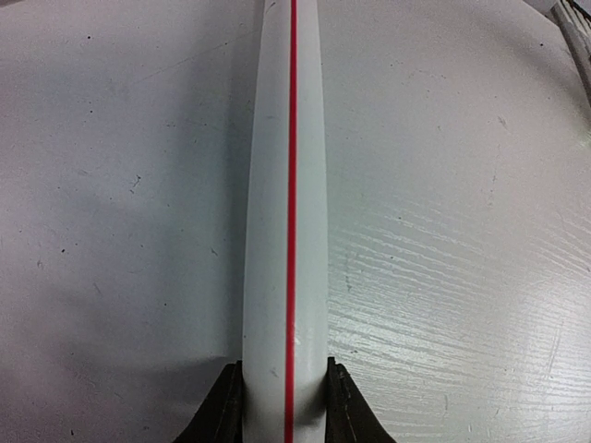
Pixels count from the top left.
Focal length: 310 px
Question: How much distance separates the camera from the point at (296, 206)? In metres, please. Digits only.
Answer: 0.102

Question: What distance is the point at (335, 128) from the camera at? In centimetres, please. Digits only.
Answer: 13.0

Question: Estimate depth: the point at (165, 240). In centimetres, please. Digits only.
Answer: 10.8

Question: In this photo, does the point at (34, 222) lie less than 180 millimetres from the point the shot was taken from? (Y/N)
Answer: Y.

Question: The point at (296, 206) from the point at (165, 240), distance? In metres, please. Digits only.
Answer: 0.049

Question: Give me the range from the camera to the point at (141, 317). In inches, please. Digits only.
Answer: 3.9

